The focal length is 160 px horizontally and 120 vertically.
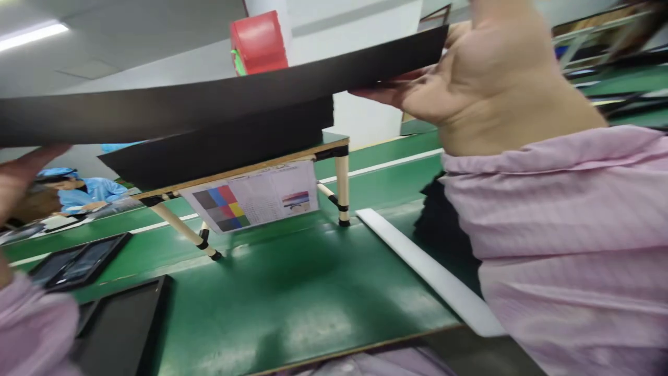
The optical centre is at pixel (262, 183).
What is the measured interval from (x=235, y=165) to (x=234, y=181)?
0.164 feet

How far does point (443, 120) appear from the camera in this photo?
148mm

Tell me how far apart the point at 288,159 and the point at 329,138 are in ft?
0.415

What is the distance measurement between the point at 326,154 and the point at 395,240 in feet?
1.267

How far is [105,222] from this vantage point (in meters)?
1.492

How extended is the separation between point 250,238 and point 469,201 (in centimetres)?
59.9

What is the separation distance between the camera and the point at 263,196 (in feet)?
1.325

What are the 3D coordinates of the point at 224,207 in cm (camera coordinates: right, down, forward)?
(-9.8, 8.1, 41.5)

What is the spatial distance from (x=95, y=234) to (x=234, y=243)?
1803 millimetres

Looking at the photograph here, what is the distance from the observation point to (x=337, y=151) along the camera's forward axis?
0.354 m

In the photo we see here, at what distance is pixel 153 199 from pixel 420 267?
0.661 m

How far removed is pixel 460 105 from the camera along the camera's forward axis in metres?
0.135

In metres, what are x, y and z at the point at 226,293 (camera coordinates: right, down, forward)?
(-0.111, 0.447, 0.499)

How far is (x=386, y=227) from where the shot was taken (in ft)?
1.618

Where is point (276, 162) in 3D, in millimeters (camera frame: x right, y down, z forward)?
(29, -63, 353)

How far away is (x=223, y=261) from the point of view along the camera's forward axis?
1.922ft

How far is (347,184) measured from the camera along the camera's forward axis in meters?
0.429

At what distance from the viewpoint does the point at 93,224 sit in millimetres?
1497
